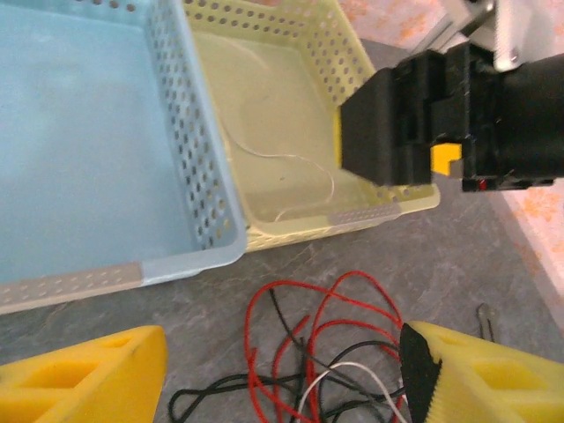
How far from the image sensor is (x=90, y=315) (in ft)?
0.760

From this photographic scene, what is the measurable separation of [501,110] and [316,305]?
0.708ft

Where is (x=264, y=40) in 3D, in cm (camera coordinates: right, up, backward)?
(-1.6, 21.8, -43.9)

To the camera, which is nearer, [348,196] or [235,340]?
[235,340]

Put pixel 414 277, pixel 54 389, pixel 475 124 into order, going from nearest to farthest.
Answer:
pixel 54 389
pixel 475 124
pixel 414 277

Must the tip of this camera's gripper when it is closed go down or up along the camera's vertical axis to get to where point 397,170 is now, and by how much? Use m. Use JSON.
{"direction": "up", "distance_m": 0.056}

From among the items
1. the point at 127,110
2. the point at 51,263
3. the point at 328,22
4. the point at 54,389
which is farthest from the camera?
the point at 328,22

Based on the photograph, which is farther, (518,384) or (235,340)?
(235,340)

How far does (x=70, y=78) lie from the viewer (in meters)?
0.296

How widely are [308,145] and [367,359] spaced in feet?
0.754

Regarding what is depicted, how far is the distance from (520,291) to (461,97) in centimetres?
43.7

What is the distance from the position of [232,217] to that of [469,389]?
0.570 ft

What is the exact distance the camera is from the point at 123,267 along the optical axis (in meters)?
0.175

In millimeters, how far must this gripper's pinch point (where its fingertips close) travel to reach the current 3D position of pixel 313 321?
225

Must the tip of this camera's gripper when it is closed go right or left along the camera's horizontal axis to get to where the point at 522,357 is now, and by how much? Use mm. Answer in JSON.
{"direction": "right", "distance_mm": 48}

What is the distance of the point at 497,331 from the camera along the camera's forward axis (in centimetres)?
40.8

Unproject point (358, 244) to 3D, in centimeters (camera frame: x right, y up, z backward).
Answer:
(8.6, -3.4, -37.1)

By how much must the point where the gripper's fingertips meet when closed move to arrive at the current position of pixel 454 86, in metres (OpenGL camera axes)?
(0.077, 0.090, -0.059)

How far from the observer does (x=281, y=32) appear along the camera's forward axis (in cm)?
43.6

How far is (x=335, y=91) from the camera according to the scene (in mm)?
424

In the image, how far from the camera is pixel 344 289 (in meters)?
0.337

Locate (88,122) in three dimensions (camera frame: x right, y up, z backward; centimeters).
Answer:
(-15.8, 7.4, -28.7)

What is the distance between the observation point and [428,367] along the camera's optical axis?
76 mm

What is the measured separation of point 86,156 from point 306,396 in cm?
25.3

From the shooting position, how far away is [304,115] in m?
0.415

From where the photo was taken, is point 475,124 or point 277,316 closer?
point 475,124

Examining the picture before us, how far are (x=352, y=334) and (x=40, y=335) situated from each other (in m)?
0.243
